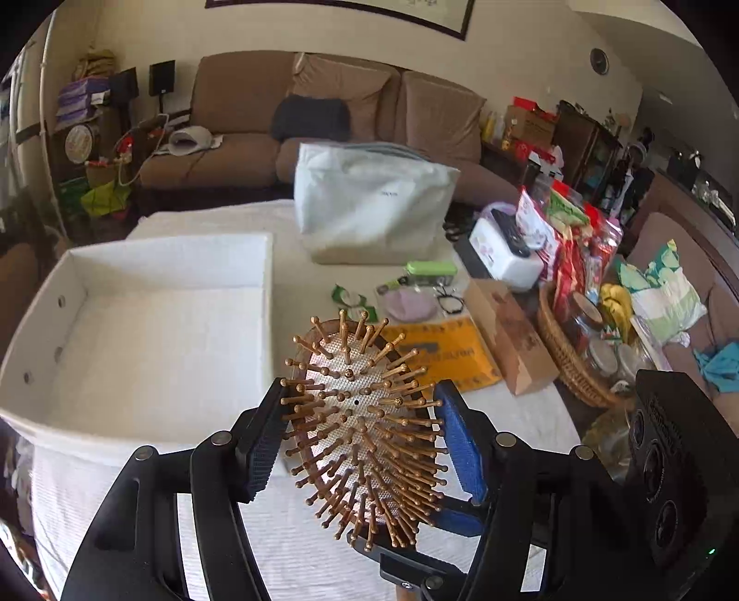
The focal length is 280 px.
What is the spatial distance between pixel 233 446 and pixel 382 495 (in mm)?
67

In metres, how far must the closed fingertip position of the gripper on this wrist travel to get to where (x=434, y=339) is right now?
0.317

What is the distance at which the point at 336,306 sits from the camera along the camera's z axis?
1.471ft

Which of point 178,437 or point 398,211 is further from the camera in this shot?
point 398,211

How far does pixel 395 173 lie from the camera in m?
0.463

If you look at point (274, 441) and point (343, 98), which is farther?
point (343, 98)

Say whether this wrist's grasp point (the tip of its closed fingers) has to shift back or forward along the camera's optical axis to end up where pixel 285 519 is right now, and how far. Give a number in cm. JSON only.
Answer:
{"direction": "forward", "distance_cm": 9.0}

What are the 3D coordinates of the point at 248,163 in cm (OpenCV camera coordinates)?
(-45.0, -55.8, 94.8)

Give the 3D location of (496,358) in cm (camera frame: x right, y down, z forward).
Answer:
(21.7, 8.4, 42.5)

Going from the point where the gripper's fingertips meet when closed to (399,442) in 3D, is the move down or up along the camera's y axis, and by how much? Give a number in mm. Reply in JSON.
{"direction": "down", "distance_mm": 20}

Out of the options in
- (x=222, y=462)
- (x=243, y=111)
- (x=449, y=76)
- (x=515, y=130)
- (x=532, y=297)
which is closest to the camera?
(x=222, y=462)

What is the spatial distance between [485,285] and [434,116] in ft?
4.589

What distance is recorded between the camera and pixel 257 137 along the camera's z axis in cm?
114.5

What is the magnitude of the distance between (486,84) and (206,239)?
2211 mm

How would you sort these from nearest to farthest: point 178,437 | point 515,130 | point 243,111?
point 178,437 < point 243,111 < point 515,130

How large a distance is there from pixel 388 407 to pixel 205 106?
176.3 cm

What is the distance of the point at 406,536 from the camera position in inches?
3.70

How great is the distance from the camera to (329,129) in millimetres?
1189

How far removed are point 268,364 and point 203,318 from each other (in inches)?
8.56

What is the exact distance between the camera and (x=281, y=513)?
0.738 feet

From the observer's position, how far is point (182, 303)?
1.265 feet

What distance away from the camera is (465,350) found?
0.417m

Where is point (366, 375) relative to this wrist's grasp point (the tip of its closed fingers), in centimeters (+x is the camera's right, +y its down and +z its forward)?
(0.1, -0.6, -1.3)

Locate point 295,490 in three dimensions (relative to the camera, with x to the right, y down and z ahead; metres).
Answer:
(-0.071, 0.192, 0.247)

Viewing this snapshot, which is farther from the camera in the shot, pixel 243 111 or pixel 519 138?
pixel 519 138

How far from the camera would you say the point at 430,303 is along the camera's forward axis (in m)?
0.474

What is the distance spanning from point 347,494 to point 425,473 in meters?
0.035
